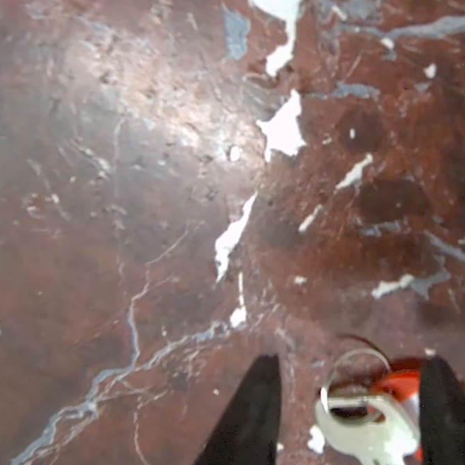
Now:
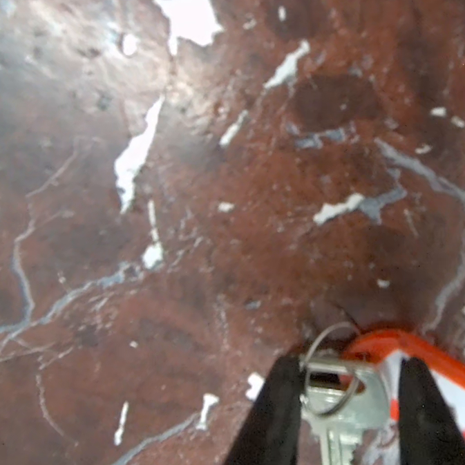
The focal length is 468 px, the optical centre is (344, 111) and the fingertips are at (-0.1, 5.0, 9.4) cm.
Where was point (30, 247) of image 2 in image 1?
[143, 305]
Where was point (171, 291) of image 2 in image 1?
[250, 348]
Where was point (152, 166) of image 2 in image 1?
[244, 245]
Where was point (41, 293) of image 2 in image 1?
[147, 343]
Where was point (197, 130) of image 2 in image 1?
[281, 219]
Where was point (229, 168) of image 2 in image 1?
[305, 250]
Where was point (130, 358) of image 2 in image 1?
[212, 404]
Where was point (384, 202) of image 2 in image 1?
[431, 283]
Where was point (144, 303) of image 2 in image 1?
[228, 357]
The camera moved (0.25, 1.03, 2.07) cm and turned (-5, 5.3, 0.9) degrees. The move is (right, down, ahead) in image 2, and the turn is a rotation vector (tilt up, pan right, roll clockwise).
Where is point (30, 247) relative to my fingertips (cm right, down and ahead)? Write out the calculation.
Match in image 1: (143, 305)
Lens distortion: small
Corrected for the turn = (143, 305) rotated by (5, -5.3, -0.9) degrees = (100, 270)
Disparity in x = 100 − 30 = 70 px
Pixels from centre = 100 − 344 = -244 px
Depth = (focal length × move right − pixels from centre × move ahead) / disparity = (468 × 0.25 − (-244) × 2.07) / 70 = (117 − (-505.08)) / 70 = 622.08 / 70 = 8.9 cm
Right of the camera ≈ -6.0 cm
Down from the camera ≈ 2.4 cm
From the fingertips = (right, down, depth) − fingertips = (-6.0, 2.4, 8.9) − (-0.1, 5.0, 9.4) = (-5.9, -2.6, -0.5) cm
Between the fingers? no
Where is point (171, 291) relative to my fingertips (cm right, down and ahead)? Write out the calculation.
Match in image 1: (250, 348)
Lens distortion: small
Corrected for the turn = (250, 348) rotated by (5, -5.3, -0.9) degrees = (212, 305)
Disparity in x = 212 − 171 = 41 px
Pixels from centre = 212 − 344 = -132 px
Depth = (focal length × move right − pixels from centre × move ahead) / disparity = (468 × 0.25 − (-132) × 2.07) / 41 = (117 − (-273.24)) / 41 = 390.24 / 41 = 9.5 cm
Right of the camera ≈ -3.5 cm
Down from the camera ≈ 3.4 cm
From the fingertips = (right, down, depth) − fingertips = (-3.5, 3.4, 9.5) − (-0.1, 5.0, 9.4) = (-3.4, -1.6, 0.1) cm
Between the fingers? maybe
